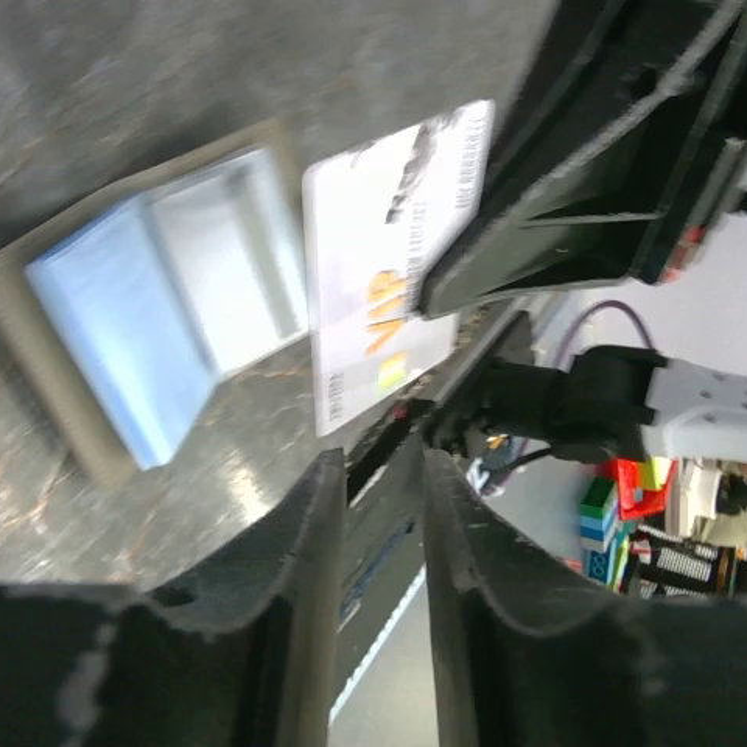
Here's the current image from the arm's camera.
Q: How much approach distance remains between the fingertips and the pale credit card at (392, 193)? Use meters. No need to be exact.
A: 0.05 m
